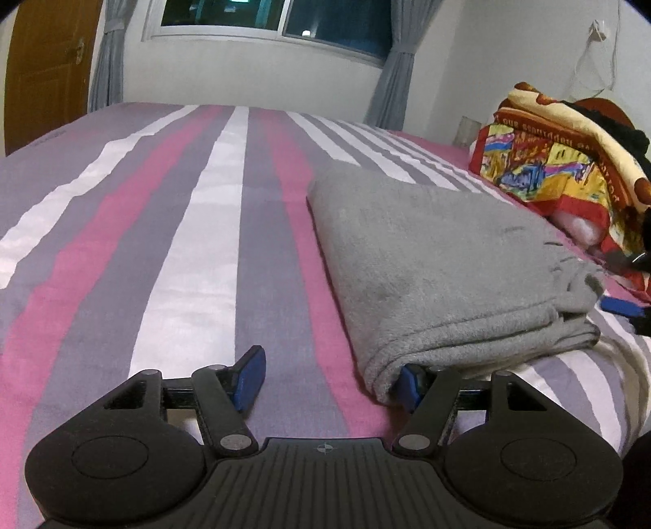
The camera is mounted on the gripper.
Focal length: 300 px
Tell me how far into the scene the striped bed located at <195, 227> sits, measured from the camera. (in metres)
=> 0.24
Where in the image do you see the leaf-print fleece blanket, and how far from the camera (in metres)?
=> No leaf-print fleece blanket in this image.
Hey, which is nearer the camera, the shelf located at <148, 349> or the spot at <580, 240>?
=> Can't see any shelf.
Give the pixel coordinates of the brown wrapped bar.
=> Not in view.
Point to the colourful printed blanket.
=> <556, 162>
